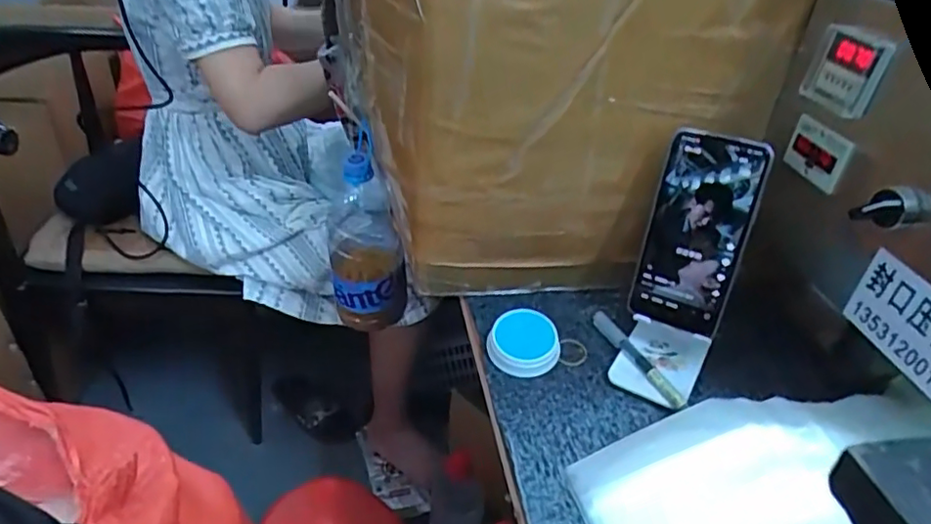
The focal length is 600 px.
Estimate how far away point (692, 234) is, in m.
0.48
